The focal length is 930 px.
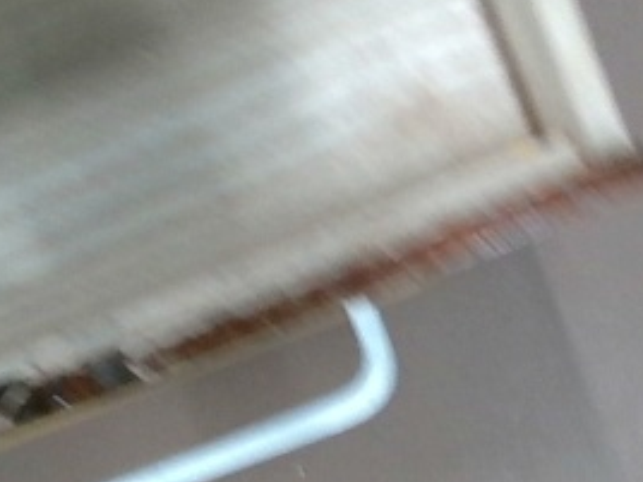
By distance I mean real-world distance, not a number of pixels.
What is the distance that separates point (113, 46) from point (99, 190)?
4.6 centimetres

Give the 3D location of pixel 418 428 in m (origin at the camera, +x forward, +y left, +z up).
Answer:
(0.410, -0.044, -0.084)

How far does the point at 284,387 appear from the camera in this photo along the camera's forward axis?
417 mm

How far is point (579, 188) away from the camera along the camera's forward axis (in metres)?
0.244

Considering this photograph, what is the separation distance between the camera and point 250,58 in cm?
30.2

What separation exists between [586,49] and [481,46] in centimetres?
5.8

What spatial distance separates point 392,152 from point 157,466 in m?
0.203

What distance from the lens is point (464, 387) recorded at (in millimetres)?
410

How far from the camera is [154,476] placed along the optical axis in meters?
0.418

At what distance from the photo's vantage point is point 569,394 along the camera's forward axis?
0.405m

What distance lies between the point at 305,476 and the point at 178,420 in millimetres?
63

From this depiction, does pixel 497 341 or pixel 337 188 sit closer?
pixel 337 188

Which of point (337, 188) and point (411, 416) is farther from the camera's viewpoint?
point (411, 416)

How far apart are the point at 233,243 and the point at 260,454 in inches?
5.89

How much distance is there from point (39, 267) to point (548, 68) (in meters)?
0.171

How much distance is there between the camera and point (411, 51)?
29.8 centimetres

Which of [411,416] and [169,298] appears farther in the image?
[411,416]

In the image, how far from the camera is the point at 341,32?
30.0 centimetres

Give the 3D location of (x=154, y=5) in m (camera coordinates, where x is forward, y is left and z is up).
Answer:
(0.306, 0.053, 0.075)

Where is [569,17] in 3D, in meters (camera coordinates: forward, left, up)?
(0.243, -0.065, 0.058)

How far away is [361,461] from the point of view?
0.412 meters
